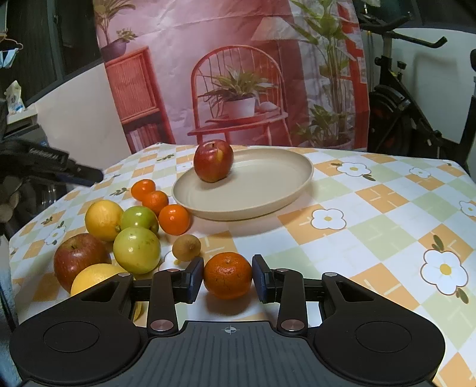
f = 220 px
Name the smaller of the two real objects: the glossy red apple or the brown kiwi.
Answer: The brown kiwi
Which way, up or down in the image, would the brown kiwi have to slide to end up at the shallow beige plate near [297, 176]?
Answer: Up
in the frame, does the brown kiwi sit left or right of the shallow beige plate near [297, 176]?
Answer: Left
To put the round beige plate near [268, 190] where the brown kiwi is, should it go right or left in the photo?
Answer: Left
